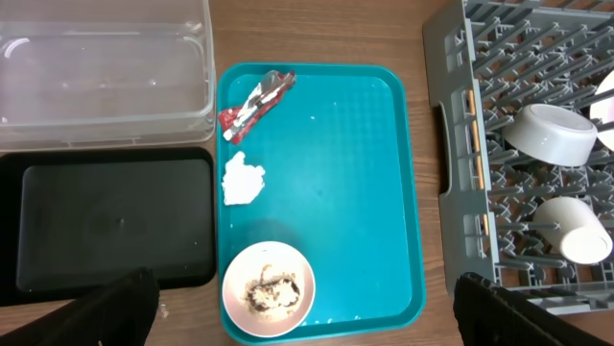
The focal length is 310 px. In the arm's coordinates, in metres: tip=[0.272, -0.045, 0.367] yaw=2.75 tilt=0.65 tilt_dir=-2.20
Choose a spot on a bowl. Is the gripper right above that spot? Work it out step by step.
Bowl: pixel (265, 255)
Going straight down, the gripper lands at: (263, 242)
Offset right in the image ≈ 0.004 m
Offset up in the image ≈ -0.019 m
Image right, in the arm's axes = (cos(yaw), sin(yaw)) = (cos(2.75), sin(2.75)) = (-0.924, 0.382)
Image up, in the arm's axes = (-sin(yaw), cos(yaw)) = (-0.382, -0.924)
Move = offset right × image right + offset up × image up = 0.004 × (-0.924, 0.382) + (-0.019) × (-0.382, -0.924) = (0.004, 0.019) m
Goal = tip + move = (0.272, -0.045) + (0.004, 0.019) = (0.276, -0.026) m
Length of the move = √(0.004² + 0.019²) = 0.019 m
Lined up (within 0.02 m)? 0.019 < 0.02, so yes
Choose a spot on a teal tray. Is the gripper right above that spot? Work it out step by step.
Teal tray: pixel (333, 207)
Going straight down, the gripper lands at: (263, 242)
Offset right in the image ≈ 0.108 m
Offset up in the image ≈ 0.051 m
Image right, in the arm's axes = (cos(yaw), sin(yaw)) = (cos(2.75), sin(2.75)) = (-0.924, 0.382)
Image up, in the arm's axes = (-sin(yaw), cos(yaw)) = (-0.382, -0.924)
Move = offset right × image right + offset up × image up = 0.108 × (-0.924, 0.382) + 0.051 × (-0.382, -0.924) = (-0.119, -0.006) m
Goal = tip + move = (0.272, -0.045) + (-0.119, -0.006) = (0.153, -0.051) m
Length of the move = √((-0.119)² + (-0.006)²) = 0.119 m
Lined up (within 0.02 m)? 0.119 ≥ 0.02, so no
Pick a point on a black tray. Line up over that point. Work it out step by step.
Black tray: pixel (107, 210)
Going straight down, the gripper lands at: (263, 242)
Offset right in the image ≈ -0.214 m
Offset up in the image ≈ 0.039 m
Image right, in the arm's axes = (cos(yaw), sin(yaw)) = (cos(2.75), sin(2.75)) = (-0.924, 0.382)
Image up, in the arm's axes = (-sin(yaw), cos(yaw)) = (-0.382, -0.924)
Move = offset right × image right + offset up × image up = -0.214 × (-0.924, 0.382) + 0.039 × (-0.382, -0.924) = (0.183, -0.118) m
Goal = tip + move = (0.272, -0.045) + (0.183, -0.118) = (0.455, -0.163) m
Length of the move = √(0.183² + (-0.118)²) = 0.218 m
Lined up to begin with (within 0.02 m)? 0.218 ≥ 0.02, so no
